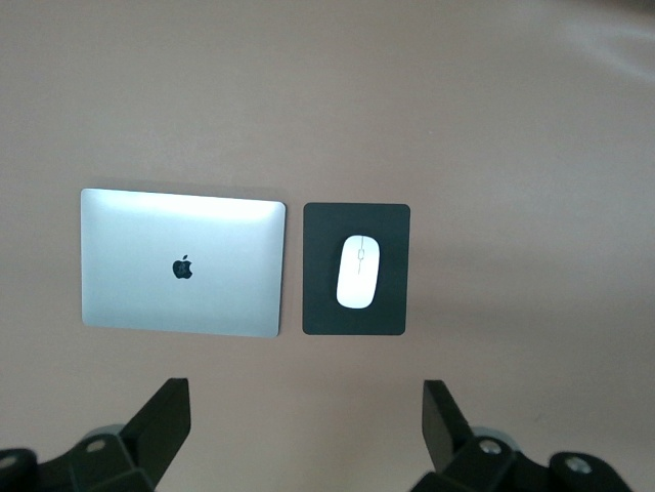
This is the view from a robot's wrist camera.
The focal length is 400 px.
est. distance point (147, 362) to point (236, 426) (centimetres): 18
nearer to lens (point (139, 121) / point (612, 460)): point (139, 121)
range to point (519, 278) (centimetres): 63
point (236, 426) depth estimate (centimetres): 65
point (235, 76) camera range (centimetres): 58
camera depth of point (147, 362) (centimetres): 63
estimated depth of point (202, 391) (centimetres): 64
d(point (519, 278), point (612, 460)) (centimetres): 37
